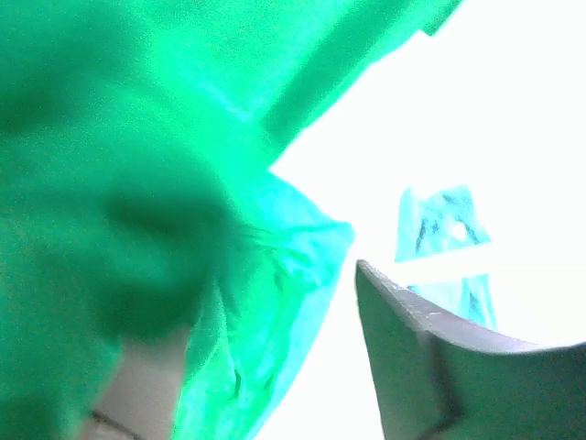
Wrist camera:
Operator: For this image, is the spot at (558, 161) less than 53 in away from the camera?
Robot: Yes.
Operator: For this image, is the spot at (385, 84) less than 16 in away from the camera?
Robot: No.
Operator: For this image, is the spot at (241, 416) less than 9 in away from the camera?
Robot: No.
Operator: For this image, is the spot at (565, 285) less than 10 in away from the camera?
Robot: No.
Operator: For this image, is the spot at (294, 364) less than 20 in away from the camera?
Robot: Yes.
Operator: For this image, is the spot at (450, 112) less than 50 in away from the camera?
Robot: Yes.
